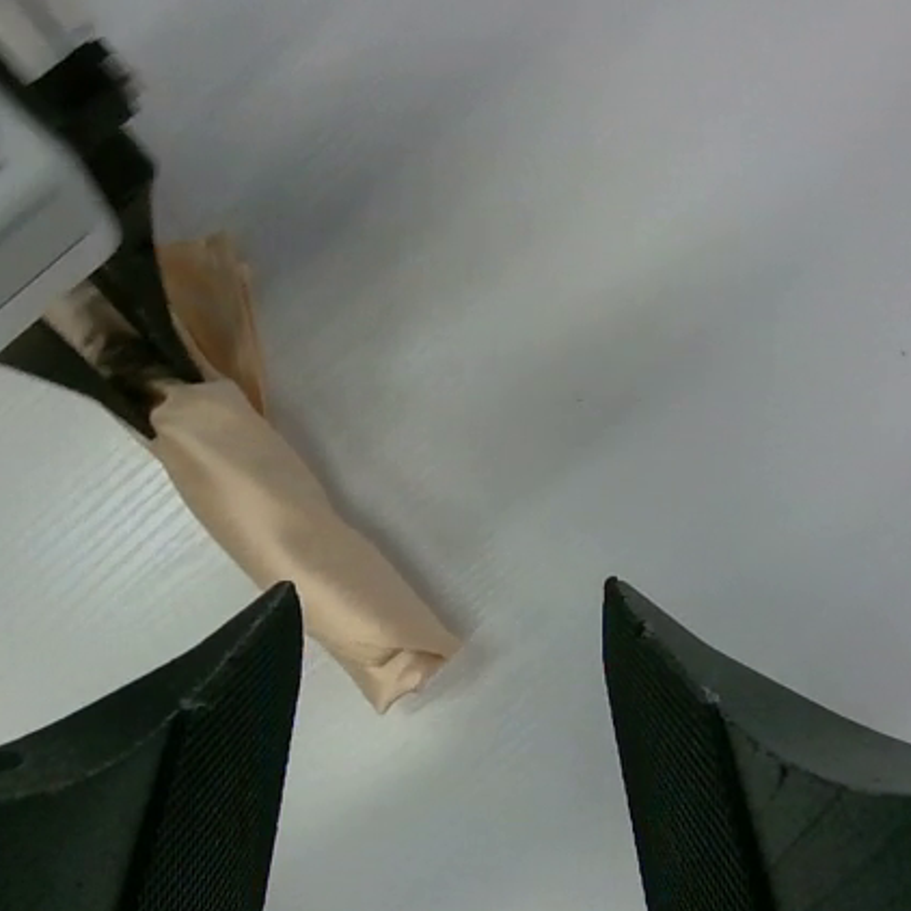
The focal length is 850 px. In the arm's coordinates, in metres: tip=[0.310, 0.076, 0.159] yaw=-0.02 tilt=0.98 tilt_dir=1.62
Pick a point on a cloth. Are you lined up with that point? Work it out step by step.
Cloth: pixel (240, 478)
Going straight down, the gripper lands at: (492, 602)
Error right in the image ~ -0.086 m
Error up in the image ~ 0.043 m
Image right, in the arm's axes = (cos(yaw), sin(yaw)) = (cos(-0.02), sin(-0.02)) = (1.000, -0.020)
Image up, in the arm's axes = (-sin(yaw), cos(yaw)) = (0.020, 1.000)
Move = error right * image right + error up * image up = -0.086 * (1.000, -0.020) + 0.043 * (0.020, 1.000) = (-0.085, 0.045) m
New position = tip + move = (0.310, 0.076) + (-0.085, 0.045) = (0.225, 0.121) m
Distance to move = sqrt((-0.085)**2 + 0.045**2) = 0.096 m
Lined up (within 0.02 m)? 0.096 >= 0.02, so no
